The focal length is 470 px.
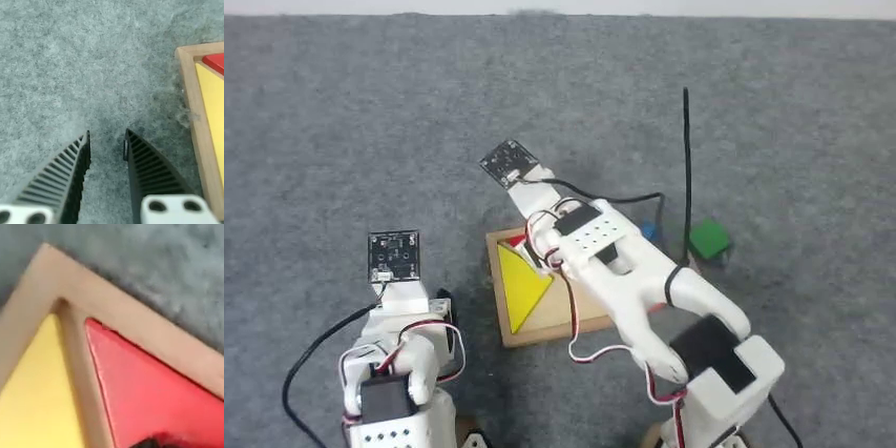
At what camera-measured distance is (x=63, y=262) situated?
125 mm

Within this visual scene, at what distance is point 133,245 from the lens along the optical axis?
131 millimetres

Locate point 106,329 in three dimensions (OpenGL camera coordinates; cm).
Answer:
(-0.1, 0.2, -12.5)

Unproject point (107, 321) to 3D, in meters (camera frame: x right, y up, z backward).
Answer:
(-0.001, 0.004, -0.124)

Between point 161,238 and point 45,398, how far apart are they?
5.2 cm

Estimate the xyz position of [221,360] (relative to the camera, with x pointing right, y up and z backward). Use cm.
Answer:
(2.8, -0.6, -12.0)

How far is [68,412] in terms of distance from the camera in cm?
12.6

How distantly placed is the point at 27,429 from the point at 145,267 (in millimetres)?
53

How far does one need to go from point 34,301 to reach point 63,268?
1.1cm

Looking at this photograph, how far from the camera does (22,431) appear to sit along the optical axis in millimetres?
128

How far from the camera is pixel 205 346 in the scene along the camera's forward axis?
0.397ft

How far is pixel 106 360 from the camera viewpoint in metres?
0.124

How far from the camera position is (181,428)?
0.401 feet

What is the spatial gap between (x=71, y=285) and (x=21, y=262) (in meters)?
0.018

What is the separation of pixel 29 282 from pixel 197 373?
48mm

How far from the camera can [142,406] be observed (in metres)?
0.124

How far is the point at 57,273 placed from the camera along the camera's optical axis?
125 millimetres
